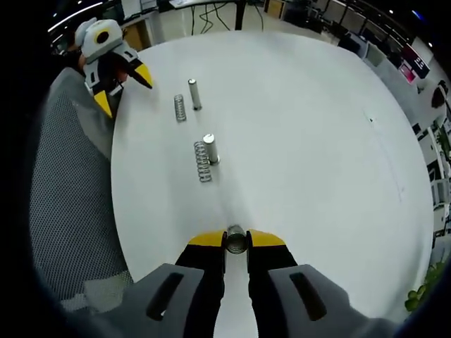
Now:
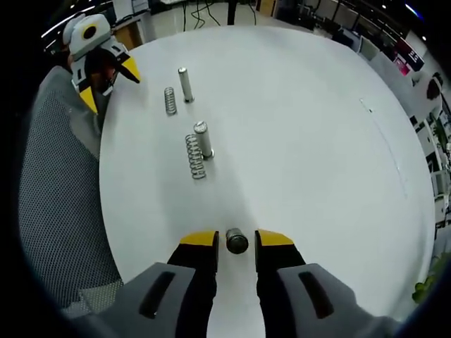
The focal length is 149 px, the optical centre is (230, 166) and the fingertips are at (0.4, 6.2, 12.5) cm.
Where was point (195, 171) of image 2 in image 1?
[202, 175]
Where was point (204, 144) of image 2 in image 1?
[211, 151]
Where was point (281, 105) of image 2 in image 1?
[283, 114]
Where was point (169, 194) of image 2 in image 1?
[178, 196]
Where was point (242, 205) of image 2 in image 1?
[243, 208]
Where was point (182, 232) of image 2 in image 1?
[190, 232]
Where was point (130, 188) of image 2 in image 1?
[141, 189]
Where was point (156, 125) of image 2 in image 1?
[165, 130]
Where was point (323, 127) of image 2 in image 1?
[323, 136]
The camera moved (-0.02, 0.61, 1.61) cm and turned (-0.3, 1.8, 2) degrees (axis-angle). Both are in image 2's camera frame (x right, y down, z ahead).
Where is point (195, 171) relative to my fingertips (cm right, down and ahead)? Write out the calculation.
Match in image 1: (202, 175)
Lens distortion: small
With the camera's turn undone = (202, 175) rotated by (0.3, -1.8, -2) degrees = (197, 175)
Shift in y = 175 - 171 = 4 px, too small to triangulate
Depth ≈ 16.7 cm
Right of the camera = (x - centre x) · depth / focal length = (195 - 230) · 16.7 / 149 = -3.9 cm
Down from the camera = (y - centre y) · depth / focal length = (171 - 166) · 16.7 / 149 = 0.6 cm
Offset = (right, down, depth) - fingertips = (-3.9, 0.6, 16.7) - (0.4, 6.2, 12.5) = (-4.3, -5.6, 4.2) cm
Between the fingers? no
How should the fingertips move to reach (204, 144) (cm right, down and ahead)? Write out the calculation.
Match in image 1: (211, 151)
Lens distortion: small
With the camera's turn undone = (211, 151) rotated by (0.3, -1.8, -2) degrees = (206, 151)
Shift in y = 151 - 144 = 7 px, too small to triangulate
Depth ≈ 14.5 cm
Right of the camera = (x - centre x) · depth / focal length = (204 - 230) · 14.5 / 149 = -2.5 cm
Down from the camera = (y - centre y) · depth / focal length = (144 - 166) · 14.5 / 149 = -2.1 cm
Offset = (right, down, depth) - fingertips = (-2.5, -2.1, 14.5) - (0.4, 6.2, 12.5) = (-2.9, -8.3, 2.0) cm
Between the fingers? no
